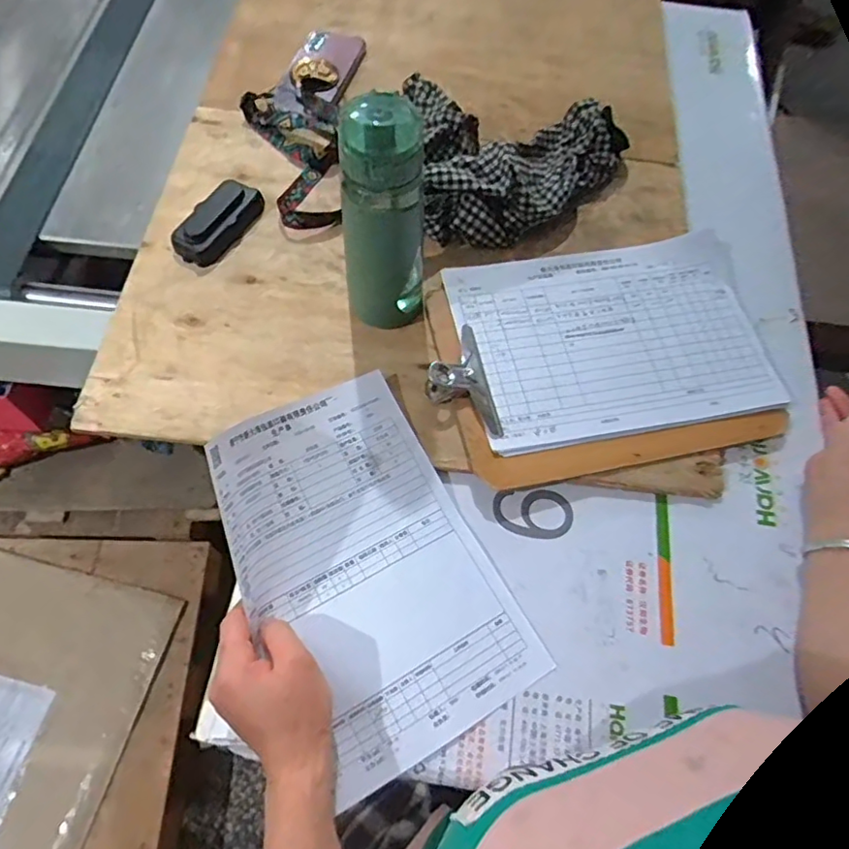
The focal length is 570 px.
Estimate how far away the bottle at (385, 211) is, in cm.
48.8
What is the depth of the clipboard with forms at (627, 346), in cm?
56.6
